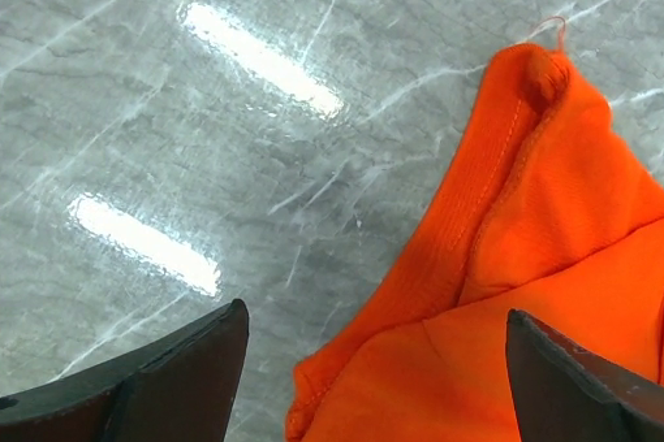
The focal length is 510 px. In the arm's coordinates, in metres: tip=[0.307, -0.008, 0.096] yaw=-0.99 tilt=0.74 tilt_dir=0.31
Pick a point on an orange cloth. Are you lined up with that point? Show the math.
Orange cloth: at (546, 222)
Where the gripper would land if lowered vertically: (338, 264)
Error right in the picture ~ 0.091 m
Error up in the picture ~ 0.019 m
Picture right, in the arm's axes = (cos(yaw), sin(yaw)) = (cos(-0.99), sin(-0.99)) = (0.549, -0.836)
Picture up, in the arm's axes = (-sin(yaw), cos(yaw)) = (0.836, 0.549)
Move = error right * picture right + error up * picture up = 0.091 * (0.549, -0.836) + 0.019 * (0.836, 0.549) = (0.066, -0.066) m
New position = tip + move = (0.307, -0.008) + (0.066, -0.066) = (0.373, -0.074) m
Distance to move = sqrt(0.066**2 + (-0.066)**2) = 0.093 m
Lined up (within 0.02 m)? 0.093 >= 0.02, so no
